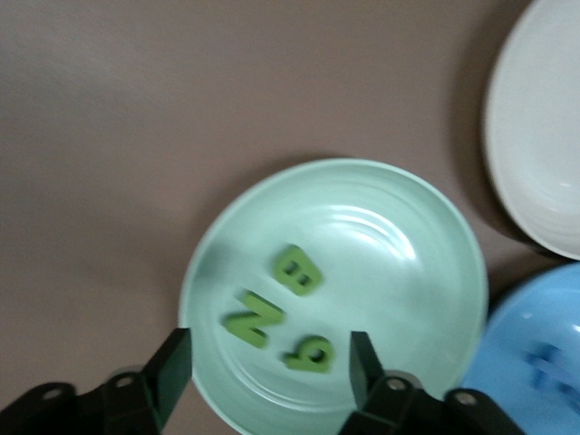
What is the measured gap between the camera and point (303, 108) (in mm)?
221

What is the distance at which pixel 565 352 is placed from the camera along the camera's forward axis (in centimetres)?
28.3

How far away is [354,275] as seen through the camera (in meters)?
0.24

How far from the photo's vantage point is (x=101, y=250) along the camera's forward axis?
0.22 metres

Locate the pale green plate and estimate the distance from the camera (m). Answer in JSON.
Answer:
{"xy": [336, 290], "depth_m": 0.240}

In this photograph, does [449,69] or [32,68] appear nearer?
[32,68]

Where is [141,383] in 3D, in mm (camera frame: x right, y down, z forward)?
(-48, 51, 110)

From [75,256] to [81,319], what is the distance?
0.137 feet

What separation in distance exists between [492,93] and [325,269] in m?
0.15

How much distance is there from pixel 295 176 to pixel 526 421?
281 millimetres

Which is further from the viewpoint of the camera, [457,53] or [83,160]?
[457,53]

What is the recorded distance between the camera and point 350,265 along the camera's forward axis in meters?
0.24

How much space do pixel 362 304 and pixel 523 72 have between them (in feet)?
0.62

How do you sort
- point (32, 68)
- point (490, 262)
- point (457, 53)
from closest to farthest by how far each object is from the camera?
point (32, 68)
point (457, 53)
point (490, 262)

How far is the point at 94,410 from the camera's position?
0.10m

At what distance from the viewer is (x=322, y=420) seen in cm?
24.5

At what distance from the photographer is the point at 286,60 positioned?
8.46 inches

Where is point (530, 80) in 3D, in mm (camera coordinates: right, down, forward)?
(161, -96, 235)
